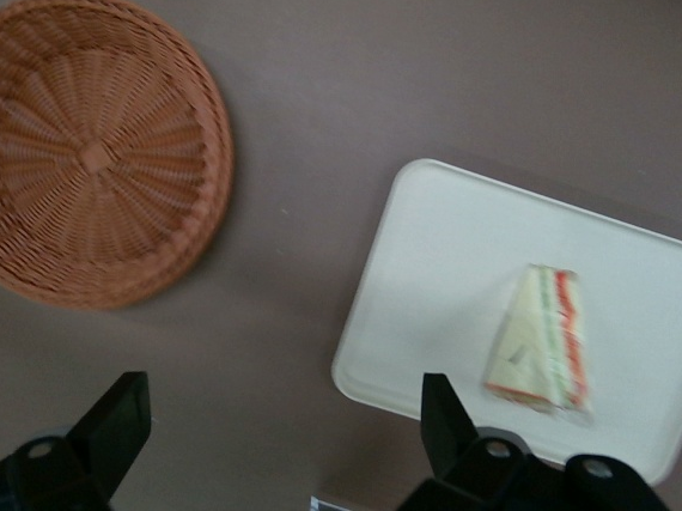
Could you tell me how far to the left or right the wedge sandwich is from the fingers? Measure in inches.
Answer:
9.4 inches to the right, roughly.
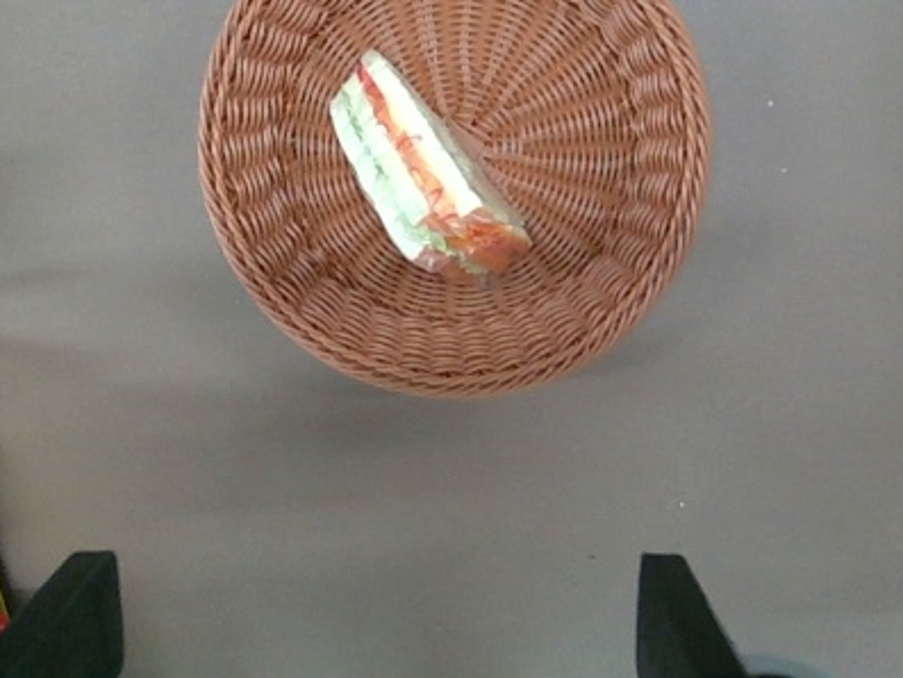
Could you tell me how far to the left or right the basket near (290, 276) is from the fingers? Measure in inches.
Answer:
3.4 inches to the left, roughly.
